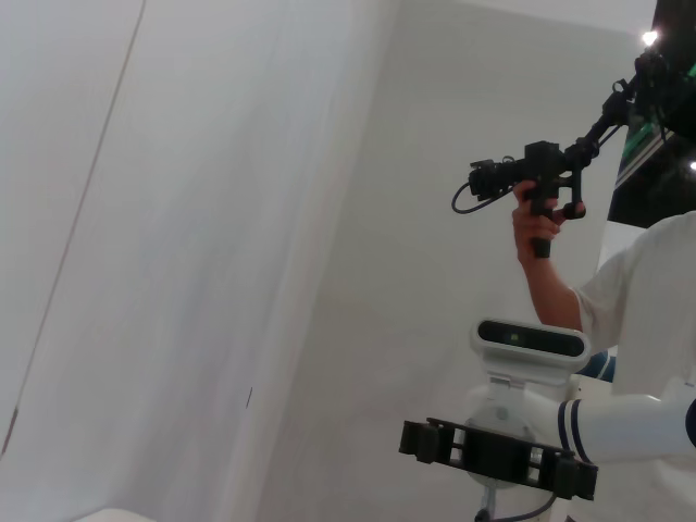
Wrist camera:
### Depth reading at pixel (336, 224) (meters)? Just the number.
1.7

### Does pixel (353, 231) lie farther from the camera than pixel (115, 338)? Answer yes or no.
Yes.

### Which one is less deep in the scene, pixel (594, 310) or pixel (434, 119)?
pixel (594, 310)

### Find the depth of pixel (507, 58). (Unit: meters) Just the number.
1.7

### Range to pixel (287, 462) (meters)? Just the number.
1.6

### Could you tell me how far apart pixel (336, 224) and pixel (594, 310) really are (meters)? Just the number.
0.7

